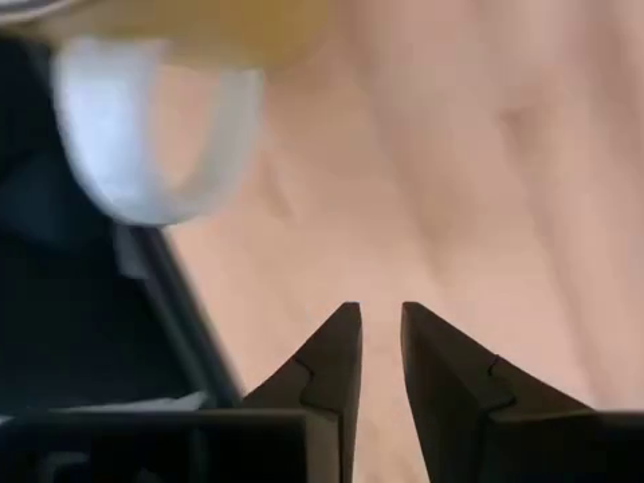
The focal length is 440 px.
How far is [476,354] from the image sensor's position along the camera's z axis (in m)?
0.074

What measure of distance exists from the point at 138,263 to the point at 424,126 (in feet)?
0.478

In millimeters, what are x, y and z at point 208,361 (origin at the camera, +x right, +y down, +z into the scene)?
(-55, 59, 215)

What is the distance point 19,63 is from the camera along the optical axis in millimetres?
202

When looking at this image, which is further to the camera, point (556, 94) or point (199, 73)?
point (199, 73)

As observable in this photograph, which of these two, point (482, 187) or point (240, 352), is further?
point (240, 352)

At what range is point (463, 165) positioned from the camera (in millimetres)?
176

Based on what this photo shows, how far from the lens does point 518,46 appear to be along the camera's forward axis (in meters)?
0.164

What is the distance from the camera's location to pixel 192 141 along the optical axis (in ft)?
0.635

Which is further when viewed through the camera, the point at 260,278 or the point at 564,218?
the point at 260,278

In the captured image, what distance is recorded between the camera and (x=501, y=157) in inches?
6.81

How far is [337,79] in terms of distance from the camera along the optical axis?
0.178m

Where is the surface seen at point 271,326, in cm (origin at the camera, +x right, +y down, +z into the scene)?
(-2.3, 4.0, 20.6)

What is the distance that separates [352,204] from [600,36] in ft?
0.379

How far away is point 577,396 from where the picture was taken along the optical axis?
188 mm

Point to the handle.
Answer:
(140, 148)

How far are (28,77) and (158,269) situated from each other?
105mm

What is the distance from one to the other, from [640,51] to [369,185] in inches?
4.53
